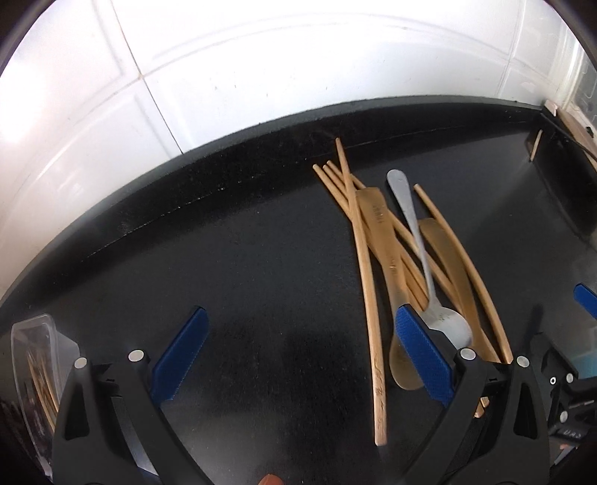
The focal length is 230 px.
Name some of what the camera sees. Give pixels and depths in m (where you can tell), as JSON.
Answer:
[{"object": "white wall", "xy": [261, 75]}, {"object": "black bench", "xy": [243, 261], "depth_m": 0.164}, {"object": "steel spoon", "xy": [449, 324], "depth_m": 0.107}]

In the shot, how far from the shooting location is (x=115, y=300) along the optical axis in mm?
159

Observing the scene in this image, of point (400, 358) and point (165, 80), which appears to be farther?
point (165, 80)

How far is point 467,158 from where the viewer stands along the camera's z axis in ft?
0.633

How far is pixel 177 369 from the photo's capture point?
7.3cm

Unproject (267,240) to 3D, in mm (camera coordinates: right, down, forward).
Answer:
(-22, -4, 170)

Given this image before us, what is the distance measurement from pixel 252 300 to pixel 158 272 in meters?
0.088

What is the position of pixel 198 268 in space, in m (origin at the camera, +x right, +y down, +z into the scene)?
(-0.076, 0.017, 0.165)

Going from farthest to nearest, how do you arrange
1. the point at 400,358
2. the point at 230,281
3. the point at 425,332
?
the point at 230,281 → the point at 400,358 → the point at 425,332

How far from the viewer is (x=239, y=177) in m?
0.199

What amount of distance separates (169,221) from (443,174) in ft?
0.865

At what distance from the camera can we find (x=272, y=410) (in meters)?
0.117

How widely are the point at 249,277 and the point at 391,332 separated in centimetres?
10.3

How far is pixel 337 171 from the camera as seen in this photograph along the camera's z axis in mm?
189

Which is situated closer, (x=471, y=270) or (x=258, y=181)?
(x=471, y=270)

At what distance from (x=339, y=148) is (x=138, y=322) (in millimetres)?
231

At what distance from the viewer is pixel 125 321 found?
15.0cm

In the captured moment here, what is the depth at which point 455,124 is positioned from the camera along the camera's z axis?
0.220 metres
